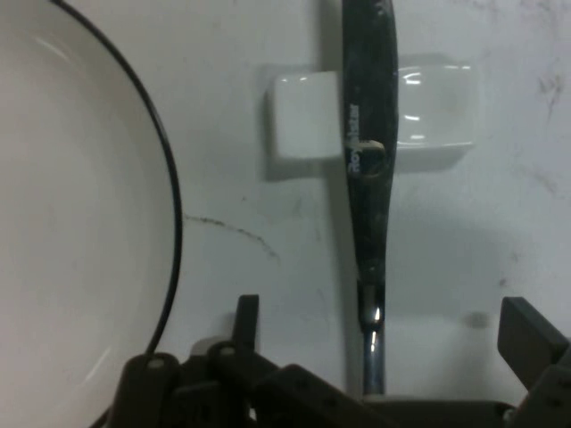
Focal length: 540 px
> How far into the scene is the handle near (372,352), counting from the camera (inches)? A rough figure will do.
About 8 inches.
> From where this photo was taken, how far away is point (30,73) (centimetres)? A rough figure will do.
20 centimetres.
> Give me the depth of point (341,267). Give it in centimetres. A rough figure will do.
It's 20 centimetres away.
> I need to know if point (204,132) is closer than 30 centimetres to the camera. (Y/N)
Y
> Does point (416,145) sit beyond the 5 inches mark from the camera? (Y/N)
Y
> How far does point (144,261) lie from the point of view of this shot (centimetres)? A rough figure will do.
I'd say 20 centimetres.
